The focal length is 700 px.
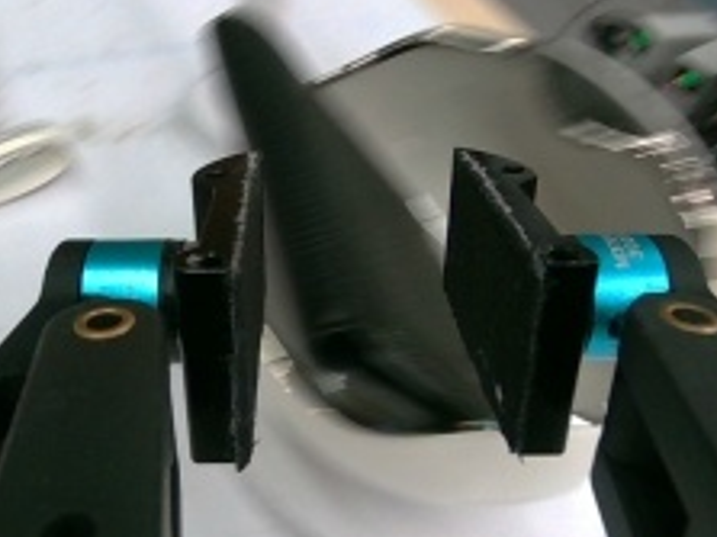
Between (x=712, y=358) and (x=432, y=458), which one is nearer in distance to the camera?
(x=712, y=358)

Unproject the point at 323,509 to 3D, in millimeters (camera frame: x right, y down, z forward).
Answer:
(-11, 70, 206)

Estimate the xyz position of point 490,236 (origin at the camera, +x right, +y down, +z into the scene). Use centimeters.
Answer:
(1.8, -0.4, 9.8)

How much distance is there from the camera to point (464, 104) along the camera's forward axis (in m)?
0.222

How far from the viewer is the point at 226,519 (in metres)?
0.210

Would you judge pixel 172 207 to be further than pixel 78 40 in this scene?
No

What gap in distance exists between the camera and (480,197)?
3.99 inches

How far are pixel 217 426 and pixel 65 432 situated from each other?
0.104 feet

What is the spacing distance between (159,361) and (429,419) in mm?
86

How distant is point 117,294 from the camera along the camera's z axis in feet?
0.272

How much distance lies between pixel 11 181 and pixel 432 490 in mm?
207

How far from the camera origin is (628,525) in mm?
74

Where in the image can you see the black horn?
[329, 265]

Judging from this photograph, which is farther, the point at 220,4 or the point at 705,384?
the point at 220,4

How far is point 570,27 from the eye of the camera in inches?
69.75

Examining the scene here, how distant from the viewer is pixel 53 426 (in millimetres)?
58

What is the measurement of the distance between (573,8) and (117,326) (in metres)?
1.989

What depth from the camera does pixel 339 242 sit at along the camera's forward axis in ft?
0.487
